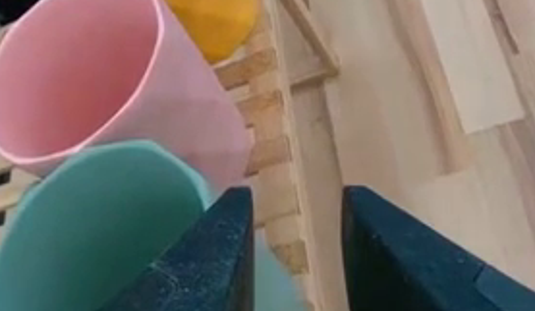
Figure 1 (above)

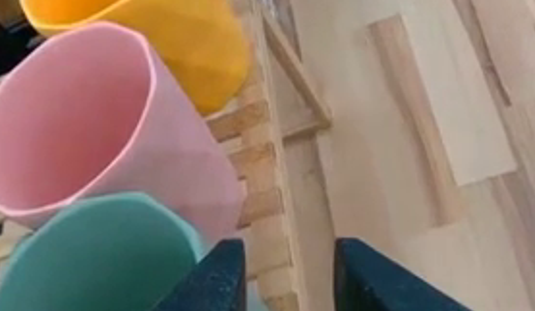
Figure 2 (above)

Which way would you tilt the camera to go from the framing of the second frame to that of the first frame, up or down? down
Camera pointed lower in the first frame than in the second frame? yes
